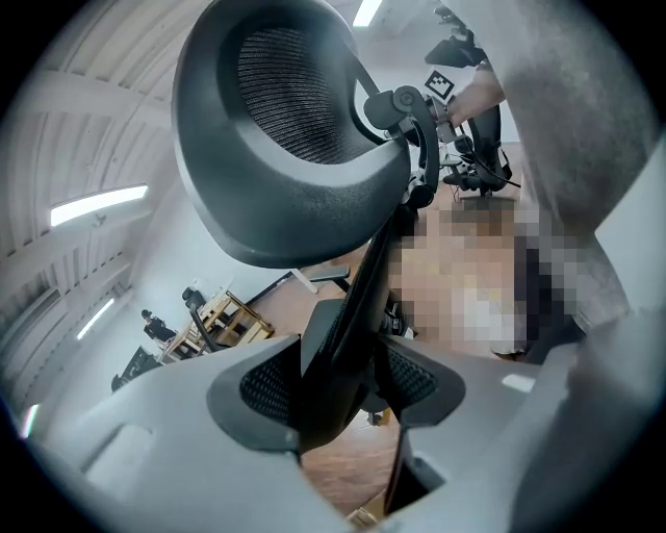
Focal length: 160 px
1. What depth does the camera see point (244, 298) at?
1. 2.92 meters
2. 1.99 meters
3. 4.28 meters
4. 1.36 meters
1.
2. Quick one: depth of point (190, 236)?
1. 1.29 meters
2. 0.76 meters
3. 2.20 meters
3.
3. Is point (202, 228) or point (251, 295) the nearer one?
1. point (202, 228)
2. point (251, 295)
1.
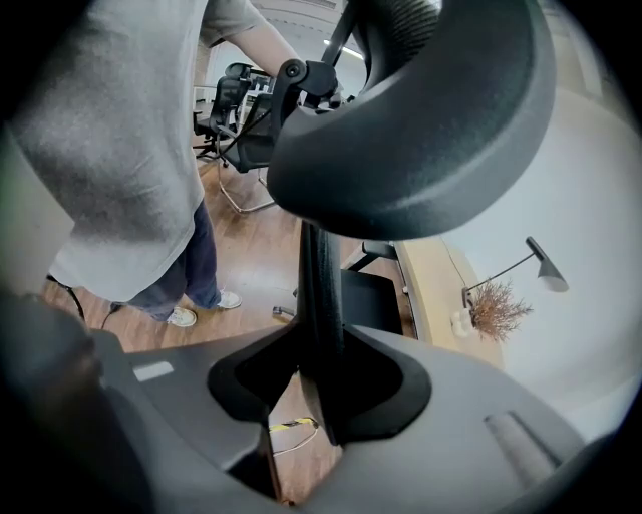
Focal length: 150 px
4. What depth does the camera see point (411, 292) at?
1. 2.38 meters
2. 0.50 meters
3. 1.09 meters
2.
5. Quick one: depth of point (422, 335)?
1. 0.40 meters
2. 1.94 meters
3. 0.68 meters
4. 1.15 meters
1.
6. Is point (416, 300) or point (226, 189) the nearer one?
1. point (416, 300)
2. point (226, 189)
1.
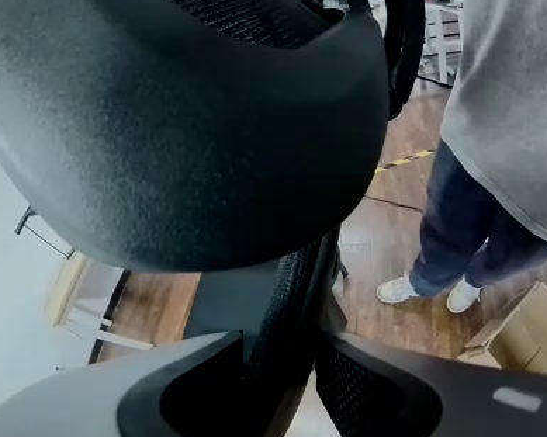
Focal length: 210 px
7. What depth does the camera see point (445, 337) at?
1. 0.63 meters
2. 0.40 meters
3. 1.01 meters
1.
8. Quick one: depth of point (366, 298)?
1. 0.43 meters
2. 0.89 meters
2.
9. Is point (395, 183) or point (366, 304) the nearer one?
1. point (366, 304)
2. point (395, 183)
1.
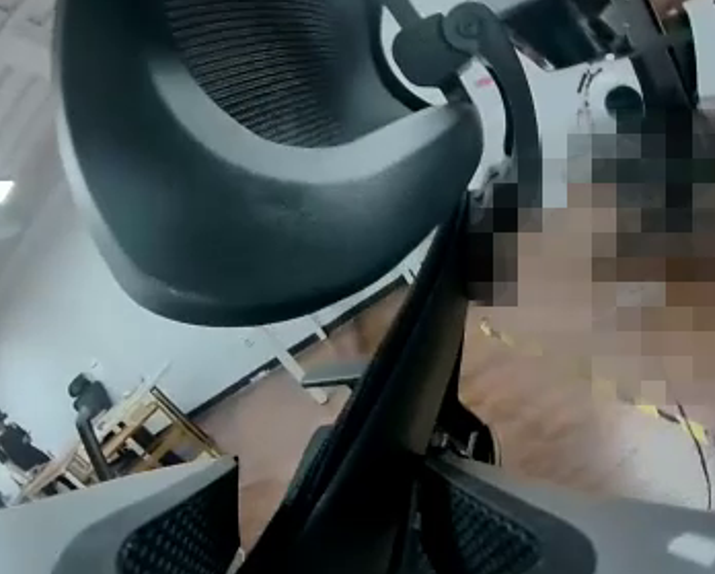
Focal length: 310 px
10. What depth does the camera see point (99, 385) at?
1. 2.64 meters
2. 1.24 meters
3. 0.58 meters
1.
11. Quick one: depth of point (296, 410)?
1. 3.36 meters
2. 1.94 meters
2.
